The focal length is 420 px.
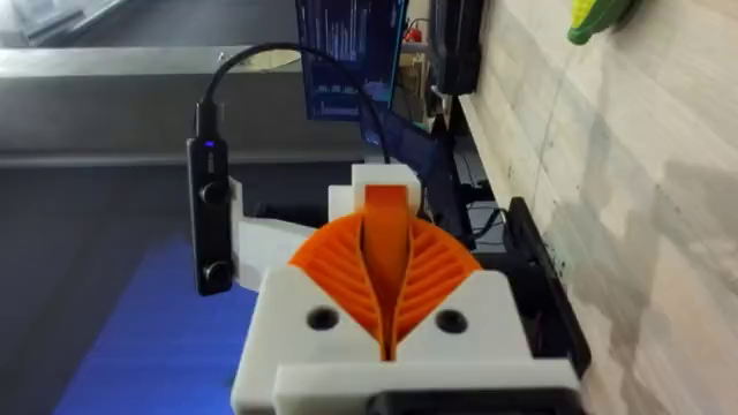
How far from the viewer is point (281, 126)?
2.12 meters

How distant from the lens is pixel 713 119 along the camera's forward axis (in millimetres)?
202

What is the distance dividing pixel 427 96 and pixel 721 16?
46.97 inches

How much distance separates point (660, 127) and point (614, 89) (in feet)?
0.18

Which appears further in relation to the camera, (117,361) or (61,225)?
(61,225)

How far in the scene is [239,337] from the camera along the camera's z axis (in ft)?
5.96

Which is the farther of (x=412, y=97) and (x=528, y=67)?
(x=412, y=97)

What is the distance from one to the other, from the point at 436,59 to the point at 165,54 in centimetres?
172.4

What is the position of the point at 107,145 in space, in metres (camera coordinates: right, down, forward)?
(-1.350, -0.281, 2.132)

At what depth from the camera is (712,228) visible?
20.5 centimetres

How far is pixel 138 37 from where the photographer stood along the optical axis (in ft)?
8.88

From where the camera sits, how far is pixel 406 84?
1.53m

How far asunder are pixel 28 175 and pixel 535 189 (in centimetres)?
272.8

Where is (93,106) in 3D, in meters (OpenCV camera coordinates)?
(-1.296, -0.439, 1.946)

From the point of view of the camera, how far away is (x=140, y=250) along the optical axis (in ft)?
6.65

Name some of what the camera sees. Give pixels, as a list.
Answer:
- white holder (386, 176)

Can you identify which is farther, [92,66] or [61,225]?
[61,225]

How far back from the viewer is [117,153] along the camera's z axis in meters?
2.17
